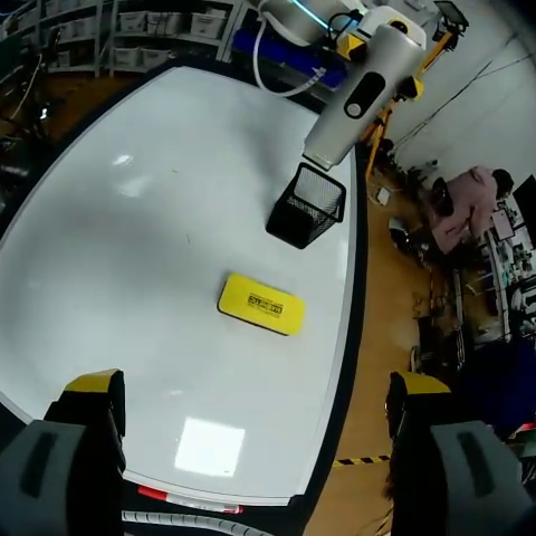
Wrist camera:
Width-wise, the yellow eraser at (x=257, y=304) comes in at 52 millimeters.
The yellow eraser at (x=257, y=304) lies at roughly 294 millimeters from the camera.
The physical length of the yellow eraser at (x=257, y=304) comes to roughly 109 millimeters.
